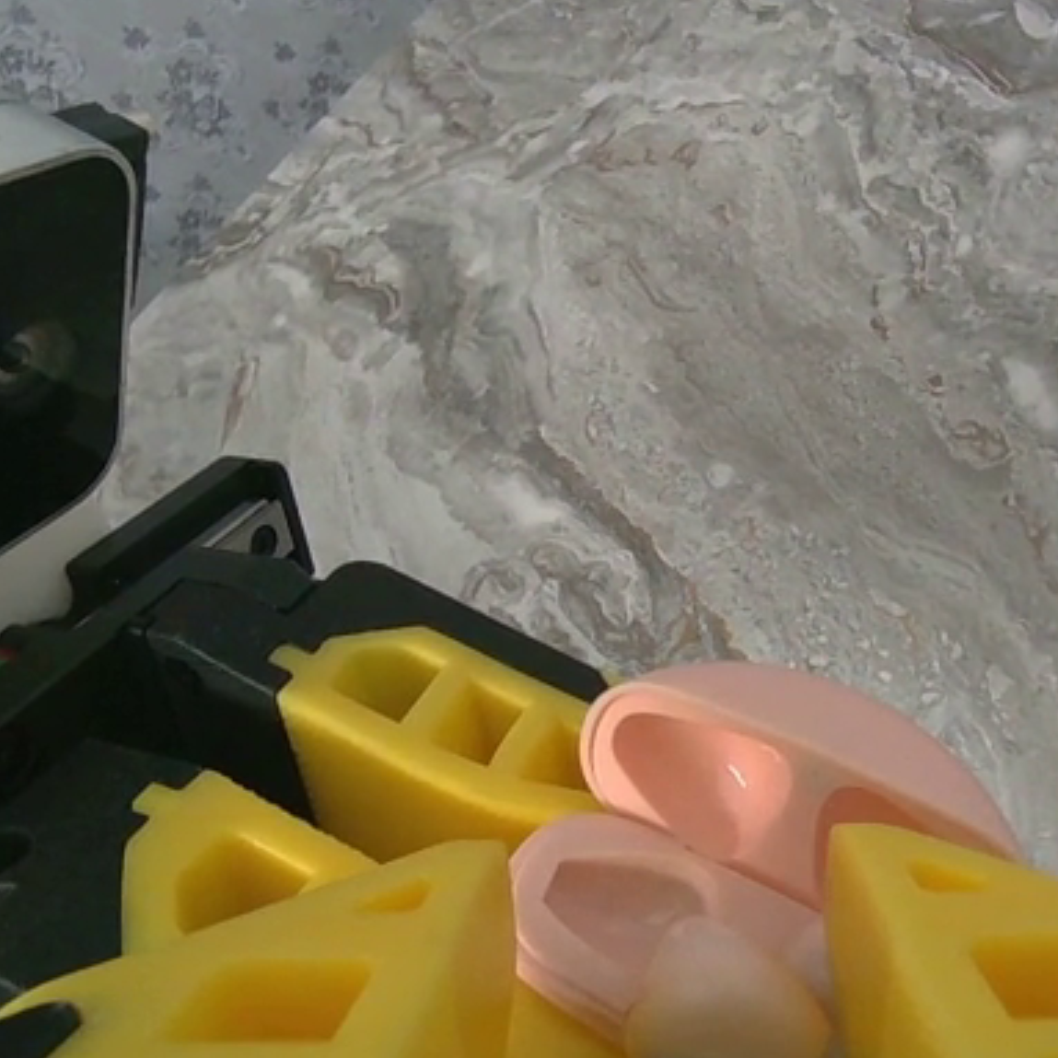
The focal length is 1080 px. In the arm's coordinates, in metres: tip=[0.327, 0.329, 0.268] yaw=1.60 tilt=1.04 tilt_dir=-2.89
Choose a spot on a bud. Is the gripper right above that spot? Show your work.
Bud: at (722, 1026)
Spot straight below the gripper: (713, 905)
Error right in the picture ≈ 0.002 m
Error up in the picture ≈ -0.011 m
Picture right, in the arm's axes = (cos(yaw), sin(yaw)) = (cos(1.60), sin(1.60)) = (-0.029, 1.000)
Picture up, in the arm's axes = (-sin(yaw), cos(yaw)) = (-1.000, -0.029)
Move = error right · picture right + error up · picture up = 0.002 · (-0.029, 1.000) + (-0.011) · (-1.000, -0.029) = (0.011, 0.002) m
New position = tip + move = (0.327, 0.329) + (0.011, 0.002) = (0.338, 0.331) m
Length of the move = √(0.011² + 0.002²) = 0.011 m
Lined up (within 0.02 m)? 0.011 < 0.02, so yes
